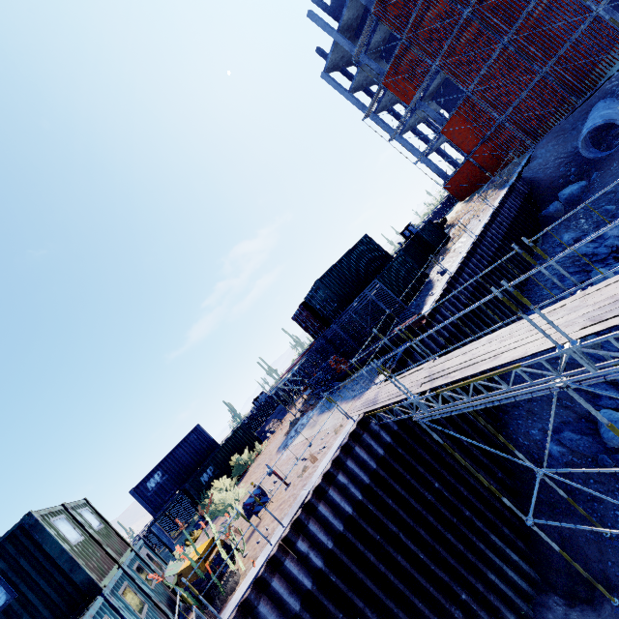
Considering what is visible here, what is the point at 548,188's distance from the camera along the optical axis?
21.5m

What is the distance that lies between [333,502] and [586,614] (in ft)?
25.2

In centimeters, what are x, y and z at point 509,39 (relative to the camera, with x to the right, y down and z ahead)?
(1611, -2181, 2497)

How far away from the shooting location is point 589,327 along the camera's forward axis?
4691 millimetres

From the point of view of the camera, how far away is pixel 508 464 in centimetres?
1148

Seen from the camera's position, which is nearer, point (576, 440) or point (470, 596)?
point (470, 596)

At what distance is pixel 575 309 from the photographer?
17.3ft

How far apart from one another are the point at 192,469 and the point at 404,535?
1924 centimetres

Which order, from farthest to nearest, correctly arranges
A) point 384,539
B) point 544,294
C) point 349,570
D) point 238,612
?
point 544,294 → point 384,539 → point 349,570 → point 238,612

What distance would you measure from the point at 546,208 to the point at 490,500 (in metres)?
19.6

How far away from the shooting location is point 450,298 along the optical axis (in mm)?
14445

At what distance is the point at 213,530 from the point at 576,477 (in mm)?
11659

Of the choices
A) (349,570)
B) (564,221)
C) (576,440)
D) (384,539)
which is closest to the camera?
(349,570)

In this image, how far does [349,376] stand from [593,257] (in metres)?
13.8

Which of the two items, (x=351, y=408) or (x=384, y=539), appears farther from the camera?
(x=351, y=408)

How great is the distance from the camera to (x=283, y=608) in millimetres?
7645

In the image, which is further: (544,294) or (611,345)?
(544,294)

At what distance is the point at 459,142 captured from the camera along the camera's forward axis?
103ft

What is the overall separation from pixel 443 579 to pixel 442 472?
283cm

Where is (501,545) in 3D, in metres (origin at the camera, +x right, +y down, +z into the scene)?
(6.21, 7.62, 10.01)

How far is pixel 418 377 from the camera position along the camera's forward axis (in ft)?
28.7

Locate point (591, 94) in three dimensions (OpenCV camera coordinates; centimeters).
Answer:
(2092, -1597, 2297)

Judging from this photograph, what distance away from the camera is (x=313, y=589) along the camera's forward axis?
7.89m
